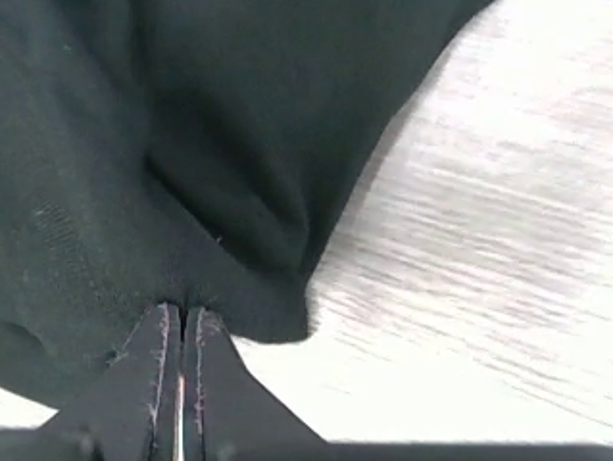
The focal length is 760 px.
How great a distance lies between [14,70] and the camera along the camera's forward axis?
0.174 metres

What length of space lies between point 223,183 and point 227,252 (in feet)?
0.071

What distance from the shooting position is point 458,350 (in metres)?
0.246

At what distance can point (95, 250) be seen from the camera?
16.9 cm

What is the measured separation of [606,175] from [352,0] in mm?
89

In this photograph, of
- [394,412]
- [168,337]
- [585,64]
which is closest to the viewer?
[168,337]

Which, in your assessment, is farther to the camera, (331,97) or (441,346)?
(441,346)

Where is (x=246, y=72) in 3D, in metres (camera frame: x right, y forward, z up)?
(-0.016, 0.205, 0.043)

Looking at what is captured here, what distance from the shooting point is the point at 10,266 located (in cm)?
18.0

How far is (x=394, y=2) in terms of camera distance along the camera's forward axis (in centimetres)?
22.0

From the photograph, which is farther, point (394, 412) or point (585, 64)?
point (394, 412)

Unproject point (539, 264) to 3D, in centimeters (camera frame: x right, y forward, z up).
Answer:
(6.9, 23.7, -1.0)

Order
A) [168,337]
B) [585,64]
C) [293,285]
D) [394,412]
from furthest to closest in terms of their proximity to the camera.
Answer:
[394,412] → [585,64] → [293,285] → [168,337]

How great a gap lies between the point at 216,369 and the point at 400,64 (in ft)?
0.466

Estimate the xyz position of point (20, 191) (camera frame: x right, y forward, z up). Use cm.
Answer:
(-6.9, 17.5, 1.0)

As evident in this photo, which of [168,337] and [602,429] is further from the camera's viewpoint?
[602,429]

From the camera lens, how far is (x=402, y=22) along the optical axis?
0.728 feet

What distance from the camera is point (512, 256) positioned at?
0.239 metres

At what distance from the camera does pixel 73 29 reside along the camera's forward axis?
18.0 centimetres

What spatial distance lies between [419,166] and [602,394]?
86 mm

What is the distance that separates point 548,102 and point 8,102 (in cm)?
15.4

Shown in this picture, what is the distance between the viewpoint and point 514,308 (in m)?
0.240

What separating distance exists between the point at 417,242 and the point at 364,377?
0.158ft
